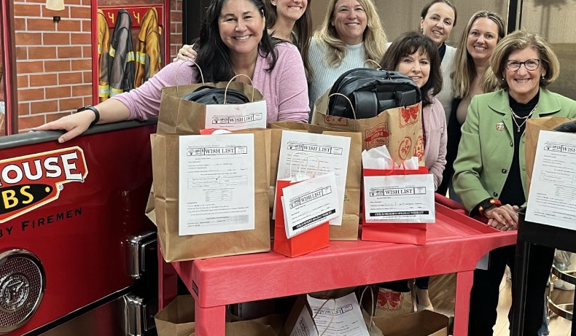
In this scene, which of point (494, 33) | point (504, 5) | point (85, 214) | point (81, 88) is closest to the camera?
point (85, 214)

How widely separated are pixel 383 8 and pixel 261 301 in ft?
9.86

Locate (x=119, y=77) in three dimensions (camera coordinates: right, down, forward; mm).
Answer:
(-875, -469, 3655)

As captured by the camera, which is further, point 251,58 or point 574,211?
point 251,58

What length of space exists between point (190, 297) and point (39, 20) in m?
1.74

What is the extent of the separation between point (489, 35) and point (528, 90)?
69cm

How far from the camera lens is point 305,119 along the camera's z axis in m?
2.19

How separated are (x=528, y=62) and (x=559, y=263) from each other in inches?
76.5

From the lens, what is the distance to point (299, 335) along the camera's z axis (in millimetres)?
1857

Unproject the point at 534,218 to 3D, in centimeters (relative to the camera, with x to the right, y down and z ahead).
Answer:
(63, 13, 174)

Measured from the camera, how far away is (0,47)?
2.97 metres

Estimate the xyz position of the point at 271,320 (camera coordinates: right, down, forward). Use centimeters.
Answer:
(-5, 44, 201)

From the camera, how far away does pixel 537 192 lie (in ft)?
5.68

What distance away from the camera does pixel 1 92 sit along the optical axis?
3.02 meters

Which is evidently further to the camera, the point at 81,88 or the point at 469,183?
the point at 81,88

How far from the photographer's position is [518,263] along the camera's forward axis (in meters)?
1.83

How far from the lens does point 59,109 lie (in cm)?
333

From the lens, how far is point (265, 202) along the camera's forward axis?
1626 millimetres

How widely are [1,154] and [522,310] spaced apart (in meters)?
1.38

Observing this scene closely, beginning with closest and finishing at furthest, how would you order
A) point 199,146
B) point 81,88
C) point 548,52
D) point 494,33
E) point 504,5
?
1. point 199,146
2. point 548,52
3. point 494,33
4. point 81,88
5. point 504,5

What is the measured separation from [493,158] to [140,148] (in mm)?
1112

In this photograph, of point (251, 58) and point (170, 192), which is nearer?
point (170, 192)

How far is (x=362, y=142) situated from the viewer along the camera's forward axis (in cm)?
169
